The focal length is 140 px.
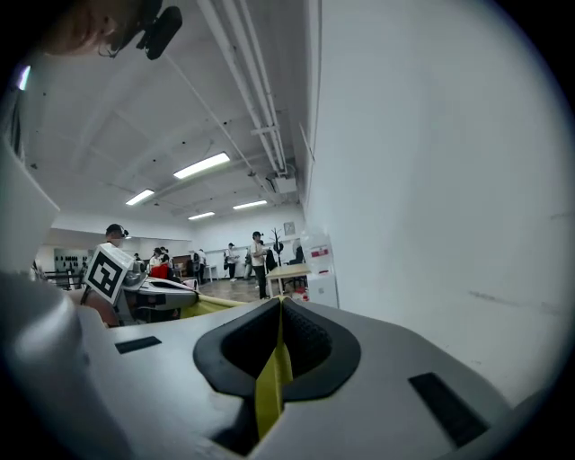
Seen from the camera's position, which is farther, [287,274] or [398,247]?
[287,274]

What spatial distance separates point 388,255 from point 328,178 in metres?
0.83

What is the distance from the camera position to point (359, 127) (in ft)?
1.35

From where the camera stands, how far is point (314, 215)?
7.756 ft

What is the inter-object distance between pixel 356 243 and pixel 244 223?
4.69 meters

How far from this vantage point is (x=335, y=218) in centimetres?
107.5

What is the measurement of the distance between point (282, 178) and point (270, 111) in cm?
192.5

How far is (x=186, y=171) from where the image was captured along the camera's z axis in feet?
6.89

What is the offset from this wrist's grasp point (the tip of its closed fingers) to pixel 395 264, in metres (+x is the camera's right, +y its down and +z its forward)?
(0.369, 0.061, 0.260)

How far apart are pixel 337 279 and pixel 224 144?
3.29m

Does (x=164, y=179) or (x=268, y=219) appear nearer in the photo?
(x=164, y=179)

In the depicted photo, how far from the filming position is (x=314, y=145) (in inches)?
48.65

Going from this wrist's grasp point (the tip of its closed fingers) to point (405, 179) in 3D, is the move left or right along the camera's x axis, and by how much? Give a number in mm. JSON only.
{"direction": "right", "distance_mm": 322}

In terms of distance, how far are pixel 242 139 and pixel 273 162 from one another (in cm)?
97.1

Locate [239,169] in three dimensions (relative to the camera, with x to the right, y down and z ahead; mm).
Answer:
(-1217, -1594, 3277)

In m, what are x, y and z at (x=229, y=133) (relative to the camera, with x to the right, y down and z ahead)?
(-1.147, -1.973, 2.300)

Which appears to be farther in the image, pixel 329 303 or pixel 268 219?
pixel 268 219

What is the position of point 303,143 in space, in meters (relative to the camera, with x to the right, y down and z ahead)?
(0.286, -1.424, 1.988)

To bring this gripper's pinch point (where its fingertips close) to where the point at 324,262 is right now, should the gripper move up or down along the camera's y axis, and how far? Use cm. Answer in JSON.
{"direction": "down", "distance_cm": 29.5}

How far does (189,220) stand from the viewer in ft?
16.93

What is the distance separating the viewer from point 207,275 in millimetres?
5033

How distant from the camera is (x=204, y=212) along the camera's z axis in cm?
481.6

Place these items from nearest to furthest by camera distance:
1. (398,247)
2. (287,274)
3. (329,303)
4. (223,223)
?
(398,247) < (329,303) < (287,274) < (223,223)

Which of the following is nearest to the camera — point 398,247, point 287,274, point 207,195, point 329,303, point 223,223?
point 398,247

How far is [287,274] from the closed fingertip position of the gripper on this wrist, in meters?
2.26

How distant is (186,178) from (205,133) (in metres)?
1.74

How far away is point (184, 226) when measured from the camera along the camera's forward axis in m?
5.09
